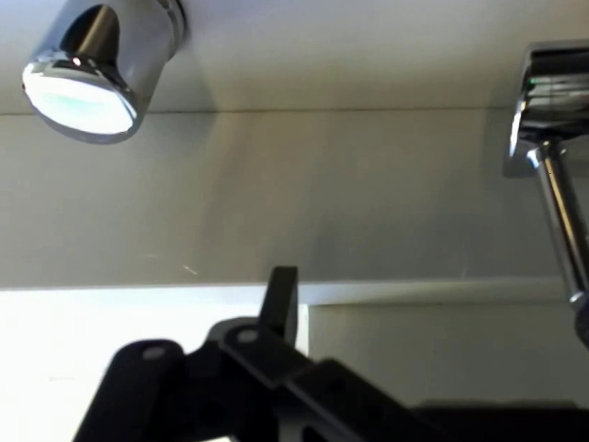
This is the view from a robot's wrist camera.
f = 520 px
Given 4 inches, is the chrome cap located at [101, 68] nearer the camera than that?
No
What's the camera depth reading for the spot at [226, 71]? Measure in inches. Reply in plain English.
The camera is 10.0 inches from the spot at [226, 71].
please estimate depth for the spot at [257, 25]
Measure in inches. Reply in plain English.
The spot at [257, 25] sits about 9.2 inches away.
